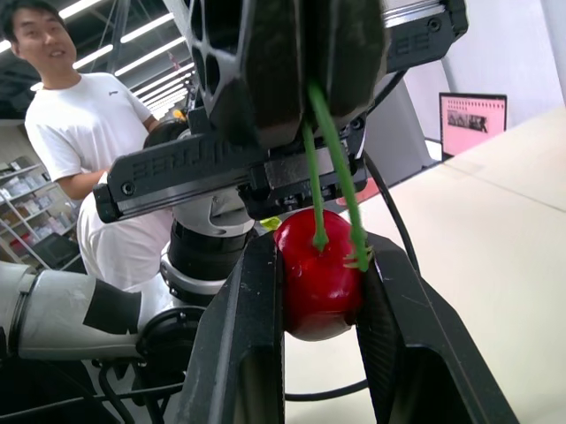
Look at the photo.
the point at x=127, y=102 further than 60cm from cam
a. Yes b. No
a
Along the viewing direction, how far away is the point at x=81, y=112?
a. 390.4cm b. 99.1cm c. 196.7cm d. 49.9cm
b
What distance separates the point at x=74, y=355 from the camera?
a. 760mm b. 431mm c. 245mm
c
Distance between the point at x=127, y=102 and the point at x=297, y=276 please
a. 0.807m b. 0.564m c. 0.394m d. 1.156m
d
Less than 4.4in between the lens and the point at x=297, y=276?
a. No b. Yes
b
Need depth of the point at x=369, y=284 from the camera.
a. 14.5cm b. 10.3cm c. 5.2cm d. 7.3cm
d
